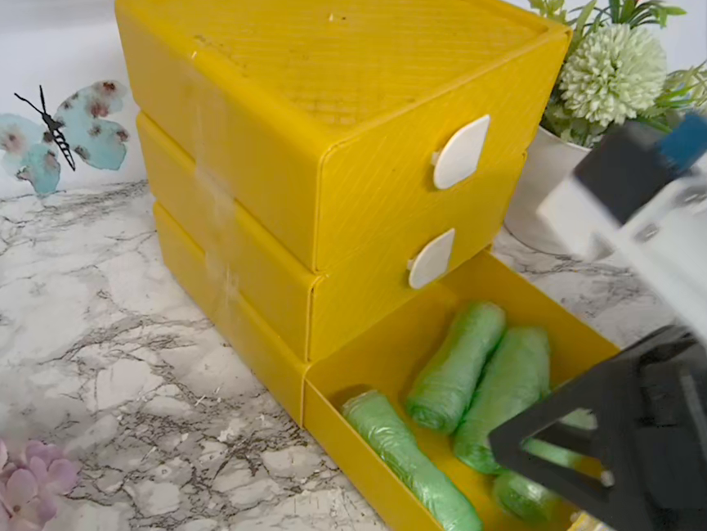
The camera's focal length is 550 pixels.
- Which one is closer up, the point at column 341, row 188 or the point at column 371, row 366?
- the point at column 341, row 188
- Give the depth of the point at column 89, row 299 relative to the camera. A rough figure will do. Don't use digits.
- forty-five centimetres
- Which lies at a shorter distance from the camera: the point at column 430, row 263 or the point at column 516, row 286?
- the point at column 430, row 263
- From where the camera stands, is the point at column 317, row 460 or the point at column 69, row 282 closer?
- the point at column 317, row 460
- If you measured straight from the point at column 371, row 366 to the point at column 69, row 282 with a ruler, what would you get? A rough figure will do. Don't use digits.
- twenty-eight centimetres
